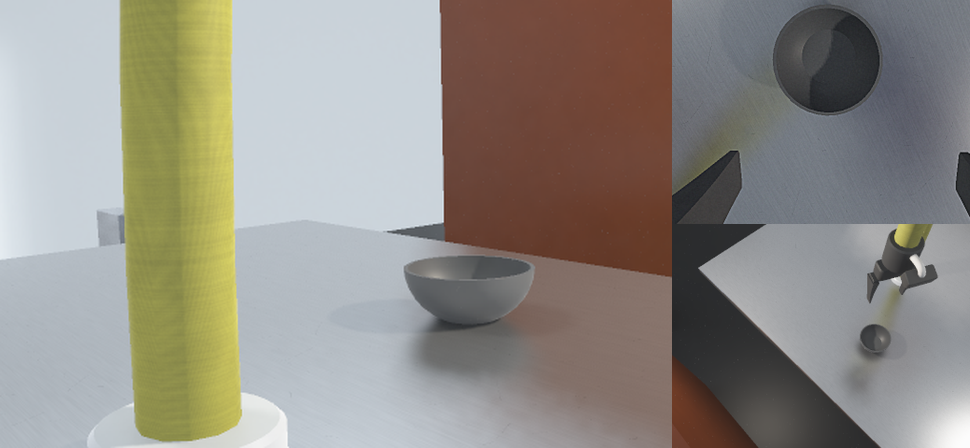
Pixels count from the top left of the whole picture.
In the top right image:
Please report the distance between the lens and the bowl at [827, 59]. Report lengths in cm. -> 38.7cm.
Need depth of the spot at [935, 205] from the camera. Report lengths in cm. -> 42.9cm.
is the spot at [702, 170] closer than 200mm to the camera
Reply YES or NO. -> NO.
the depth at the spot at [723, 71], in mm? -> 398mm.
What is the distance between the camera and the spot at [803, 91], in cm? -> 38.3cm.
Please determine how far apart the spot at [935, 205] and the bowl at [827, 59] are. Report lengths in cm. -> 19.8cm.
